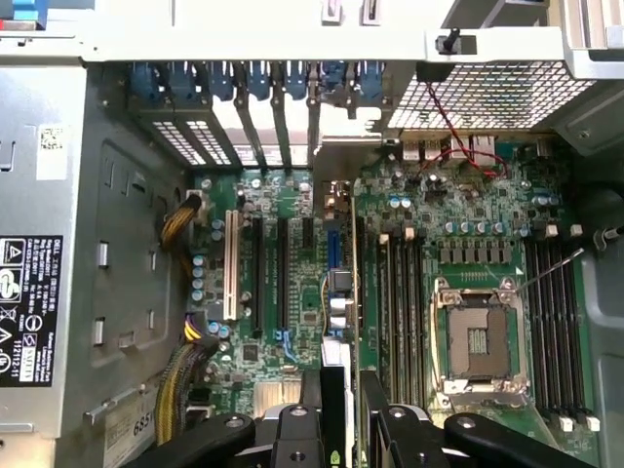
(1) Given 80 millimeters, is the gpu at pixel (x=333, y=391) nearer the camera than that? Reply YES or NO.
Solution: NO
(2) How far away does the spot at (x=587, y=315) sit from the point where this was shot? (in mm)
Solution: 309 millimeters
(3) What distance is the spot at (x=179, y=397) from the camera at? (in mm)
Solution: 224 millimeters
(4) I'd like the distance from the camera to the spot at (x=278, y=380). (in mm)
Solution: 302 millimeters
(5) Of the spot at (x=56, y=351) and the spot at (x=155, y=156), which sits deeper in the scene?
Solution: the spot at (x=155, y=156)
(6) If I'm looking through this camera, how far away is the spot at (x=523, y=310)? (in mm)
Solution: 311 millimeters
(7) How distant is the spot at (x=155, y=156) from the gpu at pixel (x=333, y=391)? (in mm)
Solution: 206 millimeters
(8) I'd like to know the distance between the spot at (x=587, y=315) and the spot at (x=152, y=206). (in mm)
Solution: 346 millimeters
